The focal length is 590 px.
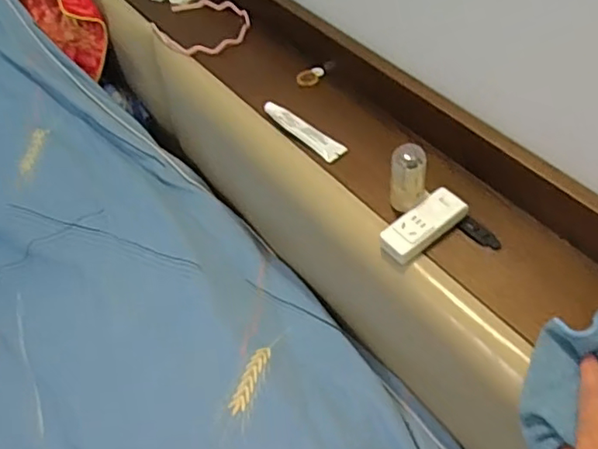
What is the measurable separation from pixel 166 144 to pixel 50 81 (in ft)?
0.754

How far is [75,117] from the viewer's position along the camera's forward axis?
1.007m

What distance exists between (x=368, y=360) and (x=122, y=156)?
522 mm

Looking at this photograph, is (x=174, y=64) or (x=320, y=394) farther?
(x=174, y=64)

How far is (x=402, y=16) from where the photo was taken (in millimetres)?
664

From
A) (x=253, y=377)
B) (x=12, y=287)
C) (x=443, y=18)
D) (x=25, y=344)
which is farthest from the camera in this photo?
(x=12, y=287)

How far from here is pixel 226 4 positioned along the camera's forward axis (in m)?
0.912

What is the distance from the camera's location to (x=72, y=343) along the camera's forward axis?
2.496ft

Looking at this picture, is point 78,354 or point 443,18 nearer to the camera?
point 443,18

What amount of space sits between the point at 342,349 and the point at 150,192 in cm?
40.1

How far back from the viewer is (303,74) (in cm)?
78.7

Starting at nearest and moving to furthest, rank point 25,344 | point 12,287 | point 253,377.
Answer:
point 253,377, point 25,344, point 12,287

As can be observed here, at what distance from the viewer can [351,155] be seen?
2.281 ft

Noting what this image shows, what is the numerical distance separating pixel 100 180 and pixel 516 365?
2.273 feet

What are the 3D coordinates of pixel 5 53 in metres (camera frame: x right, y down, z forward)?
(-0.499, -0.292, 1.035)

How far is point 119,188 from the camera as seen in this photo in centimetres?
93.9

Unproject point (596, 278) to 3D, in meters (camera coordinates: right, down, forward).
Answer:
(0.281, 0.050, 0.549)

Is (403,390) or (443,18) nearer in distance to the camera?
(443,18)

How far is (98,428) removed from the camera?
27.17 inches

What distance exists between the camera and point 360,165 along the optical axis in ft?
2.243

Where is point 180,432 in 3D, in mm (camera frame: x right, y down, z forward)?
(-131, 231, 662)

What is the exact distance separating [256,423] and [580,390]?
0.345 meters

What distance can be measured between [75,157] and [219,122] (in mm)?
281
